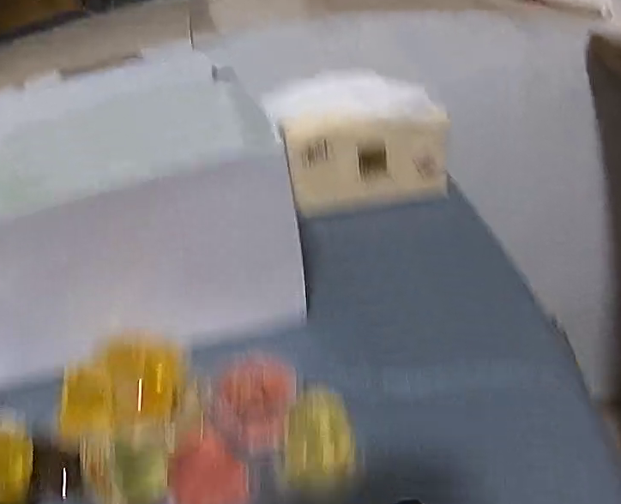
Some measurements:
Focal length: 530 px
Depth-wise, how much farther is the surface at (546,279) than the surface at (207,78)? Reply in plain English.
by 0.321 m
In three-dimensional space, how far apart are the surface at (578,501) and the surface at (242,408)? Reply in plain English.
Close to 0.176 m.
In this image, which is closer: the surface at (370,145) or the surface at (168,357)? Reply in plain English.
The surface at (168,357) is closer.
